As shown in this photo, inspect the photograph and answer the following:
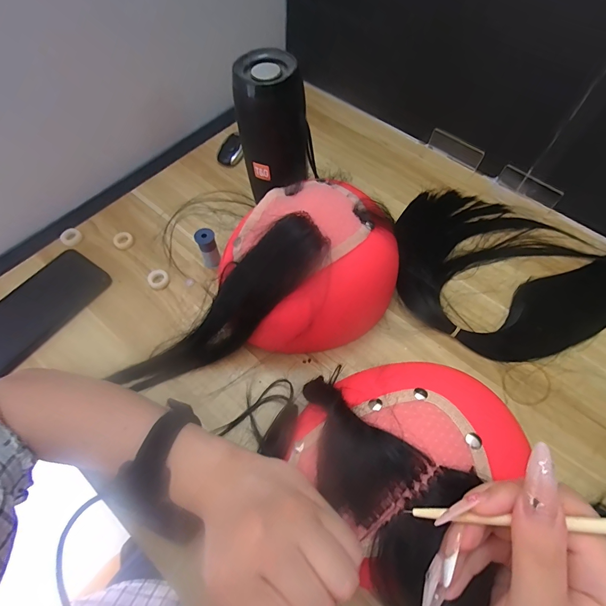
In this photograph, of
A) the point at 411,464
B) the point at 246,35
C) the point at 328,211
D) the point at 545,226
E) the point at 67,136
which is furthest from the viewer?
the point at 246,35

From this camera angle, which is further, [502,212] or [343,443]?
[502,212]

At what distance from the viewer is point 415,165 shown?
50.4cm

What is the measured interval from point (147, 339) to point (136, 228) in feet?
0.526

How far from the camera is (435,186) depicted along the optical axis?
0.490m

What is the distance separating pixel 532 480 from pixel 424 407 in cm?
7.6

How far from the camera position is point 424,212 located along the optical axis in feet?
1.528

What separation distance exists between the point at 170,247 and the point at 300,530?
0.350 metres

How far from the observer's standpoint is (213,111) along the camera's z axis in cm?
53.5

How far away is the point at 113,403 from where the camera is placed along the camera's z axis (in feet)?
1.007

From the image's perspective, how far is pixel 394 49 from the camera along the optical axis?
19.83 inches

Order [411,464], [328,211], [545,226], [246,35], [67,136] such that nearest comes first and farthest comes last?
[411,464], [328,211], [67,136], [545,226], [246,35]

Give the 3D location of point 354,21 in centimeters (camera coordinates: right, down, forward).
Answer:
(7.3, -39.6, 48.5)

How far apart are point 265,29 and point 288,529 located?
0.639 metres

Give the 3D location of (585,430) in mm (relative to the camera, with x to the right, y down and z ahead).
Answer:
(274, 124, 335)

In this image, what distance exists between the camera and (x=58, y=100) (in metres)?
0.291

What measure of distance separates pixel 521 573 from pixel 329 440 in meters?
0.113

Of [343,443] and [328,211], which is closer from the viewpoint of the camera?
[343,443]

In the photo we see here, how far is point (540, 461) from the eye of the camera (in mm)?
155

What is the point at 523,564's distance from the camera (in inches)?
5.96

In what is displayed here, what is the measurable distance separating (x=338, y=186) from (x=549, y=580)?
0.292 meters

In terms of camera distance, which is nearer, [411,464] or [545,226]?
[411,464]

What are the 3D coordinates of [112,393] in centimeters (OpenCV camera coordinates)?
(-17.3, 8.2, 31.2)
